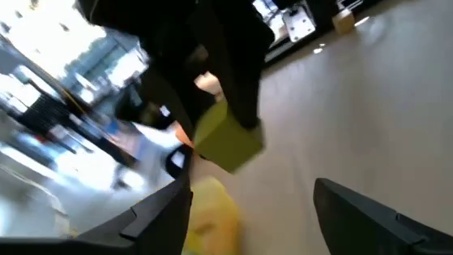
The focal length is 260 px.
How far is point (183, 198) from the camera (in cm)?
9.4
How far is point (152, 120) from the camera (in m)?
0.24
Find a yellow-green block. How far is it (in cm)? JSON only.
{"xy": [228, 144], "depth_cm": 14.9}
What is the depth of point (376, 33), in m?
0.45
